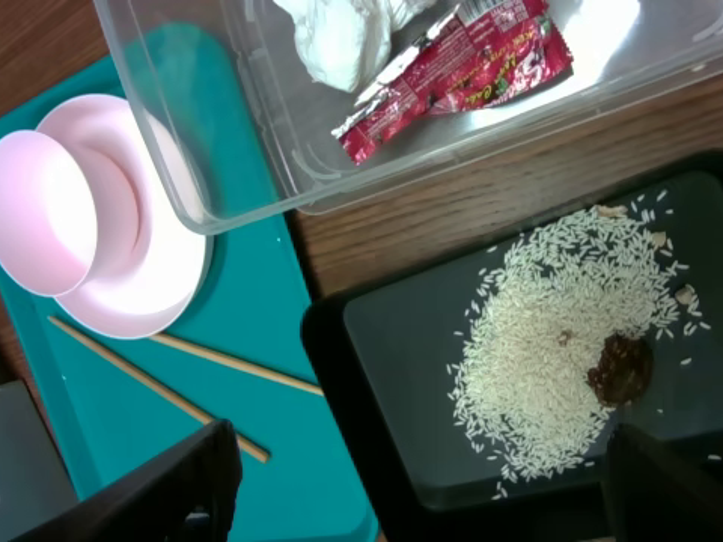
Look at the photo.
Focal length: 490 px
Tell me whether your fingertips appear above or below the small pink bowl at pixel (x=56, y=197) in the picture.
below
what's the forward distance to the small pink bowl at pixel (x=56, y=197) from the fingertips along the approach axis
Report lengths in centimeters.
31.0
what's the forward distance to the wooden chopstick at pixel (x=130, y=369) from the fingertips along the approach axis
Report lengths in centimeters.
26.8
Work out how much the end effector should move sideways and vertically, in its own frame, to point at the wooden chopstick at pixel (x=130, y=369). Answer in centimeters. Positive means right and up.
-24.8, -17.9
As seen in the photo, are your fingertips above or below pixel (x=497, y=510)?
above
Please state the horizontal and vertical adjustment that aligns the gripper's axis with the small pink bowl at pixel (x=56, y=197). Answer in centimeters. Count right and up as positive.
-29.9, -4.0
